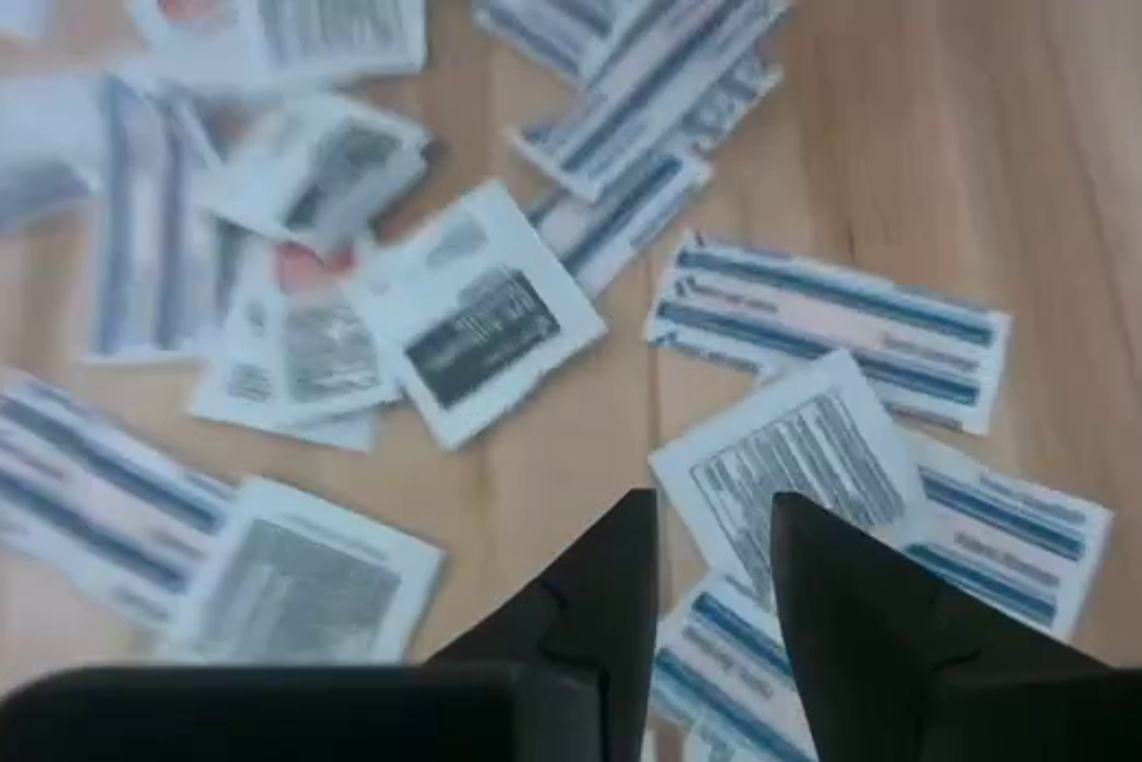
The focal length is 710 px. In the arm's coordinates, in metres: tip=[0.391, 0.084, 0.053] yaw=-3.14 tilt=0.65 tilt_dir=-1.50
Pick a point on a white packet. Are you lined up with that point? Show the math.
White packet: at (712, 526)
Spot straight below the gripper: (704, 550)
Error right in the picture ~ 0.003 m
Error up in the picture ~ 0.006 m
Picture right, in the arm's axes = (cos(yaw), sin(yaw)) = (cos(-3.14), sin(-3.14)) = (-1.000, -0.002)
Picture up, in the arm's axes = (-sin(yaw), cos(yaw)) = (0.002, -1.000)
Move = error right * picture right + error up * picture up = 0.003 * (-1.000, -0.002) + 0.006 * (0.002, -1.000) = (-0.003, -0.006) m
New position = tip + move = (0.391, 0.084) + (-0.003, -0.006) = (0.388, 0.078) m
Distance to move = sqrt((-0.003)**2 + (-0.006)**2) = 0.007 m
Lined up (within 0.02 m)? 0.007 < 0.02, so yes
